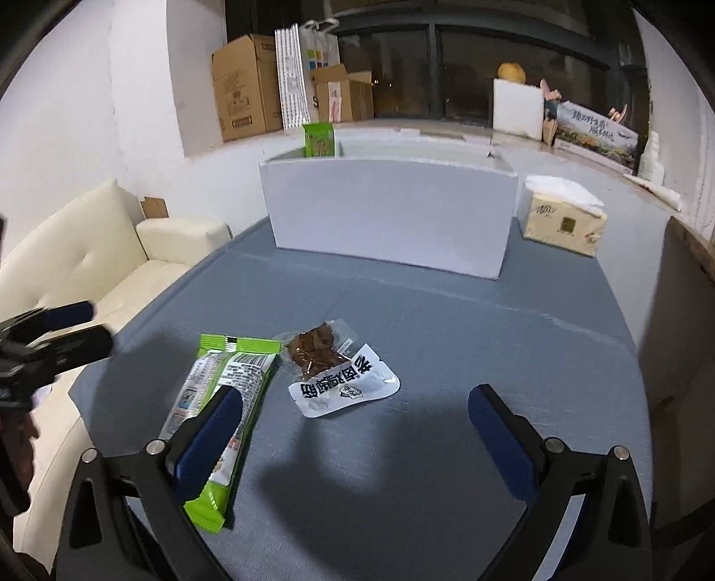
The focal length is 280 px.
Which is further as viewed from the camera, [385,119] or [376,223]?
[385,119]

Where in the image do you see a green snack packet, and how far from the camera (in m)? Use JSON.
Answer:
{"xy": [233, 365], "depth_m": 0.188}

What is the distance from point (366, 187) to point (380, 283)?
10.0cm

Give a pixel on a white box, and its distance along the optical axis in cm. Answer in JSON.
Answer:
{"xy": [393, 215], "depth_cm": 26.9}

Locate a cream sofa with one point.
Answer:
[89, 250]

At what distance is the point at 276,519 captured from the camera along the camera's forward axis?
120 mm

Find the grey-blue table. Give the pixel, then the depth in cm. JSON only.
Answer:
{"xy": [468, 339], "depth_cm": 21.4}

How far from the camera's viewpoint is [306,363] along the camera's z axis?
7.67 inches

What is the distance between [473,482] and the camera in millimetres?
128

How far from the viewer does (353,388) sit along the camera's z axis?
0.18m

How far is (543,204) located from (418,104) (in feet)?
2.67

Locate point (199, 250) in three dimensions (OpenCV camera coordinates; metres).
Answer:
(-0.511, -0.196, 0.805)

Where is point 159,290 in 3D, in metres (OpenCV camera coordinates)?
(-0.664, -0.063, 0.776)

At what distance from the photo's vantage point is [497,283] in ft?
0.88

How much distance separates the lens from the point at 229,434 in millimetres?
87

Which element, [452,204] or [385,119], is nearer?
[452,204]

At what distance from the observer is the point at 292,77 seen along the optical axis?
641mm

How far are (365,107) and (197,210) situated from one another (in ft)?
2.35

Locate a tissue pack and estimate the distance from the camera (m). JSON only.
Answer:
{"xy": [563, 218], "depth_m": 0.292}

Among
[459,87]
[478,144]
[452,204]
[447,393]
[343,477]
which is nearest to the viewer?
[343,477]

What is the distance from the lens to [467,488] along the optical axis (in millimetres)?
126

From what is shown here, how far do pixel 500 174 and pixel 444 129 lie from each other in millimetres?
427
